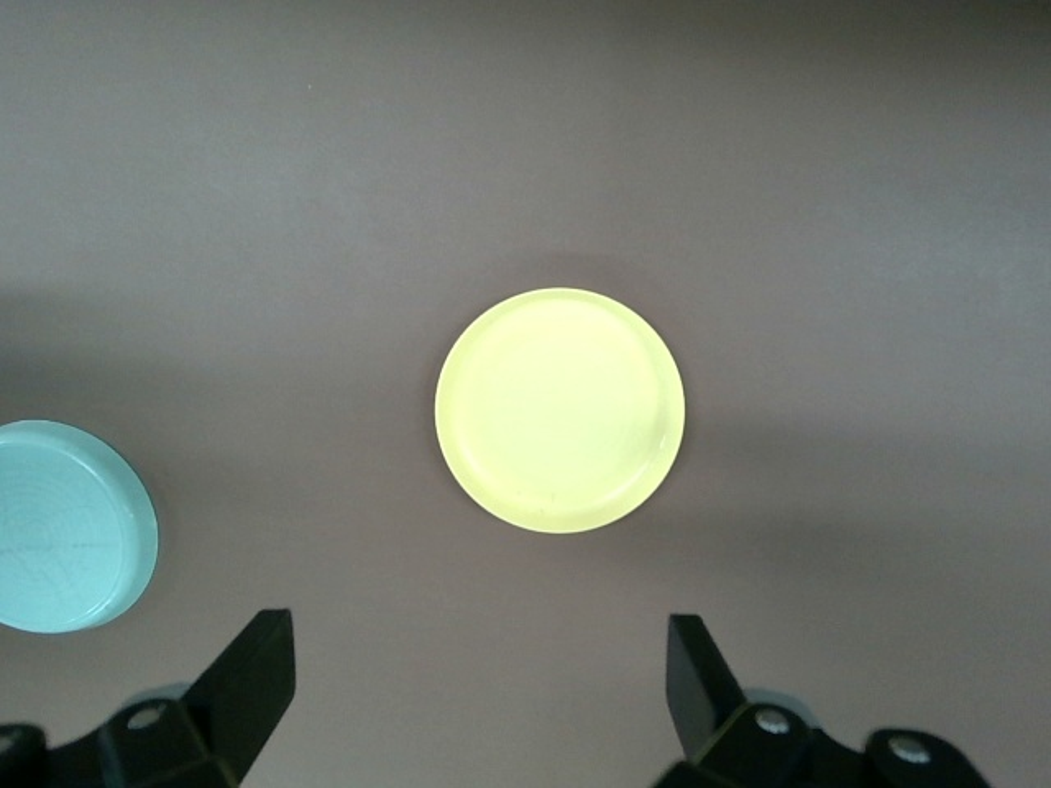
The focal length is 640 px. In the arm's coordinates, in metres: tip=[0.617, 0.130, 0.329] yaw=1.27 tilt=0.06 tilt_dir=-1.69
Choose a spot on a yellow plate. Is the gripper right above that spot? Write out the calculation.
Yellow plate: at (560, 403)
Where the gripper would land: (535, 420)
Error right in the picture ≈ 0.020 m
Error up in the picture ≈ 0.014 m
Picture right, in the arm's axes = (cos(yaw), sin(yaw)) = (cos(1.27), sin(1.27)) = (0.296, 0.955)
Picture up, in the arm's axes = (-sin(yaw), cos(yaw)) = (-0.955, 0.296)
Move = error right × picture right + error up × picture up = 0.020 × (0.296, 0.955) + 0.014 × (-0.955, 0.296) = (-0.007, 0.023) m
New position = tip + move = (0.617, 0.130) + (-0.007, 0.023) = (0.610, 0.153) m
Length of the move = √((-0.007)² + 0.023²) = 0.024 m
Lined up (within 0.02 m)? 0.024 ≥ 0.02, so no
